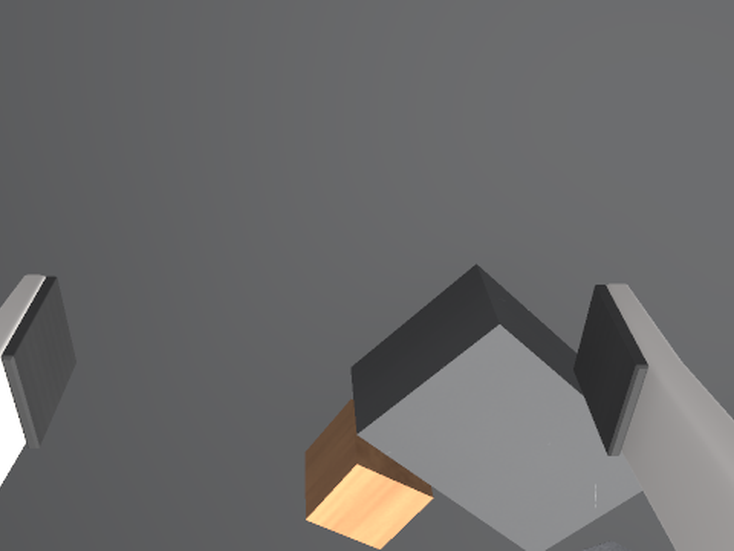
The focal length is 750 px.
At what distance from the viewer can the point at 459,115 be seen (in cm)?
15.0

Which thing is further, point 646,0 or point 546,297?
point 546,297

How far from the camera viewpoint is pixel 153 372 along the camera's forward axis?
179 mm

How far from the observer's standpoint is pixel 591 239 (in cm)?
16.8

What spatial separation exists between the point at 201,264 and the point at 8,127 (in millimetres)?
47

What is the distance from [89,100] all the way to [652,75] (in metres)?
0.110

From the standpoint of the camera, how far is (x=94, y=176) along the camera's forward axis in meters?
0.151

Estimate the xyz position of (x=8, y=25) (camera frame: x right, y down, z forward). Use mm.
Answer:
(-65, -46, 134)

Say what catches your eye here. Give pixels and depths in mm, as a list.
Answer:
- cube [360, 485]: 174 mm
- block [490, 415]: 163 mm

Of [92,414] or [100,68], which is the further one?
[92,414]

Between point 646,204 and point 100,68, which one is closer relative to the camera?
point 100,68

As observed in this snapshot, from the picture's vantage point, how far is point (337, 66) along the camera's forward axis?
143 millimetres

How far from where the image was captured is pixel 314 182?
15.6 centimetres

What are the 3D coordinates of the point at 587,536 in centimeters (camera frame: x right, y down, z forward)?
(6.5, 7.7, 22.4)

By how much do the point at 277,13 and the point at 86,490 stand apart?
0.449 feet

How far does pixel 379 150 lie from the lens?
0.501ft

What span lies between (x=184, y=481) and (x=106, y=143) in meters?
0.098

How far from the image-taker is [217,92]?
144mm
